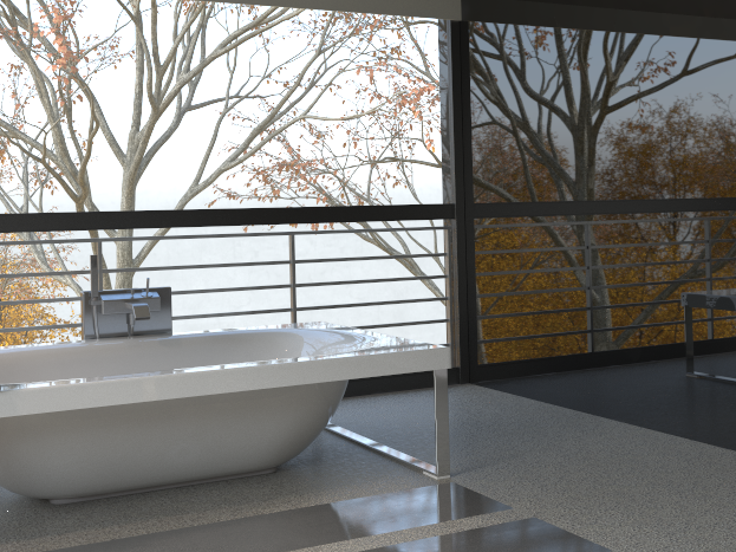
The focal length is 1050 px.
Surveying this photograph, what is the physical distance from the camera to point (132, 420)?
3.82 metres

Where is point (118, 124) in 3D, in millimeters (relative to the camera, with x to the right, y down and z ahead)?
(-1652, -1009, 7051)

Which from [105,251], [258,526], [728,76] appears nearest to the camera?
[258,526]

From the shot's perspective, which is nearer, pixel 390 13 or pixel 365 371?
pixel 365 371

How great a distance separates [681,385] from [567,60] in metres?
1.74

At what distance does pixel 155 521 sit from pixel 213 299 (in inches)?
143

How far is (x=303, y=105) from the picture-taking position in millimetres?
7728

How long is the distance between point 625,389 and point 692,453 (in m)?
0.68

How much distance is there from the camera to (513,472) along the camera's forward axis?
4149 mm

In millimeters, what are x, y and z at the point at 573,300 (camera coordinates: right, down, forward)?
(1049, 127, 5306)

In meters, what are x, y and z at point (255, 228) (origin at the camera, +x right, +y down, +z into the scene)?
(-0.77, -0.33, 7.32)

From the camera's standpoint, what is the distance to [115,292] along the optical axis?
4.91 meters

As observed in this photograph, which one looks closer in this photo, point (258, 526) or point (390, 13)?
point (258, 526)

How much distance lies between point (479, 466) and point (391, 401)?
5.25 ft

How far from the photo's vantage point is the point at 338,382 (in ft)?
13.8

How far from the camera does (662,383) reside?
472 cm

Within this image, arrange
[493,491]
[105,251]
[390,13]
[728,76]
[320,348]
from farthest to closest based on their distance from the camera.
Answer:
1. [105,251]
2. [390,13]
3. [320,348]
4. [728,76]
5. [493,491]

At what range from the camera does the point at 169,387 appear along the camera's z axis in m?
3.64

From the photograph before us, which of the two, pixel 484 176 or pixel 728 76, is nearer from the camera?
pixel 728 76

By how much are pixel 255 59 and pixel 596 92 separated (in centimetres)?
328

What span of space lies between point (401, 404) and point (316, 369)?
1.93 metres

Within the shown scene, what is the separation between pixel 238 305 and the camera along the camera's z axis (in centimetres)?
735

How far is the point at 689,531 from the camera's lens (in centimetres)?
330
